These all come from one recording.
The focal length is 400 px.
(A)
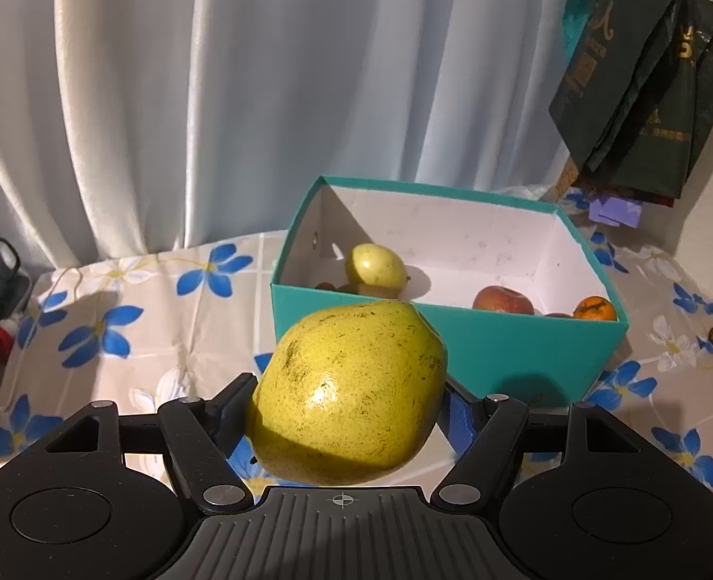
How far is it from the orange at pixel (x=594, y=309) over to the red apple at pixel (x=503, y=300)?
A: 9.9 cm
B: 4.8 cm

A

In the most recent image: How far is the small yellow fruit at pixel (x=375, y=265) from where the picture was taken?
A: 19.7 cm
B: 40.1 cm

B

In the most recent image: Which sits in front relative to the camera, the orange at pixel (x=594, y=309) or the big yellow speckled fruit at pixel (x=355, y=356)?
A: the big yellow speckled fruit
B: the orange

A

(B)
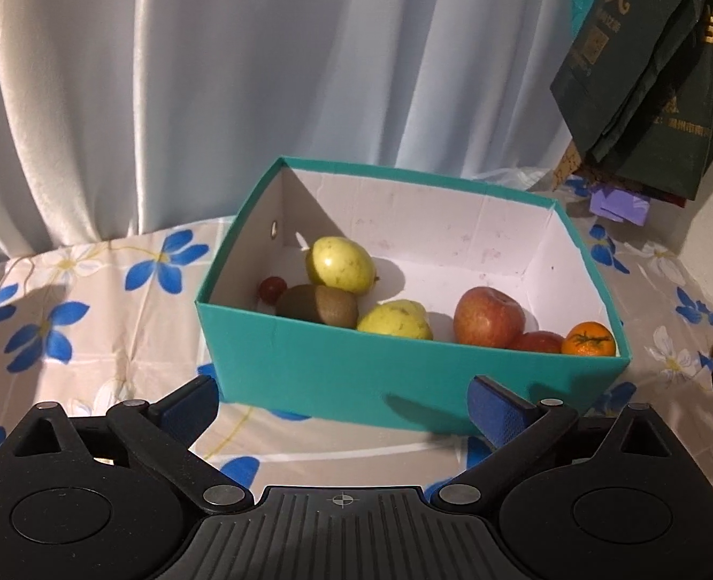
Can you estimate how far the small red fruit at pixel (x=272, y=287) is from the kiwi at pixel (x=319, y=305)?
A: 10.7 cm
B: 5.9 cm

B

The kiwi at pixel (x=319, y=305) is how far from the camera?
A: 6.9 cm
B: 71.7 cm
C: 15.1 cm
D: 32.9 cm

D

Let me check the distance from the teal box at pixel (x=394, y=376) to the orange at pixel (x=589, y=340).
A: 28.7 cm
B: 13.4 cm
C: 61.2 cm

B

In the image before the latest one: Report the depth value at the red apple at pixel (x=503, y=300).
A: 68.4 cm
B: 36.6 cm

B

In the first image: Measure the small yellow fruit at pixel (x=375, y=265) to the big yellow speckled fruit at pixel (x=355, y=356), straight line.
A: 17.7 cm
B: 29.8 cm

B

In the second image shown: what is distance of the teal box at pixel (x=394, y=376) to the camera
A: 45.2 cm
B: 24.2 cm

B

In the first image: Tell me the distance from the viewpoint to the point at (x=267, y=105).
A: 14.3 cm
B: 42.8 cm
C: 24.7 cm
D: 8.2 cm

B

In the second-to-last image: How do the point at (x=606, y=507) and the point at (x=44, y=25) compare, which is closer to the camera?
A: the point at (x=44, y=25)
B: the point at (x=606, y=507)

B

